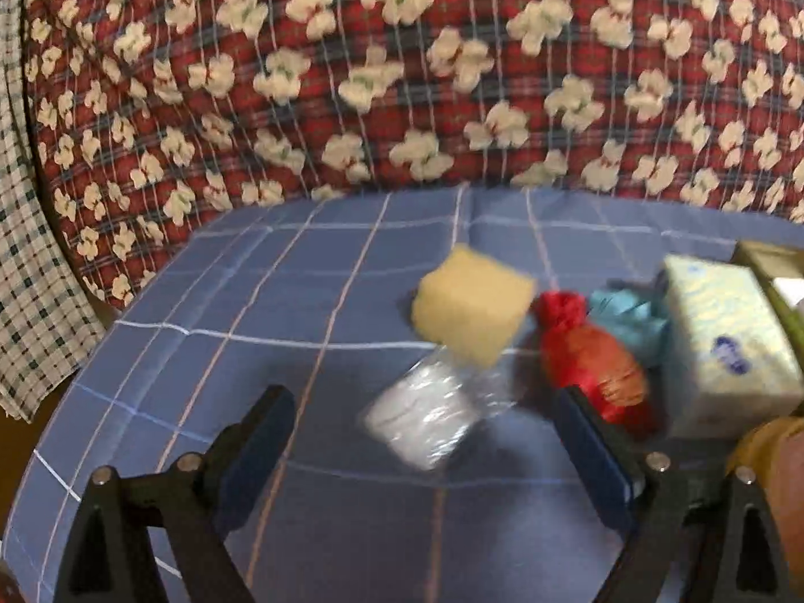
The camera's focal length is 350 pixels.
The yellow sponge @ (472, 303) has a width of 6.5cm.
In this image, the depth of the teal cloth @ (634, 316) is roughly 21.0cm.
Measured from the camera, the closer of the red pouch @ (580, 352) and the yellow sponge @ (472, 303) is the red pouch.
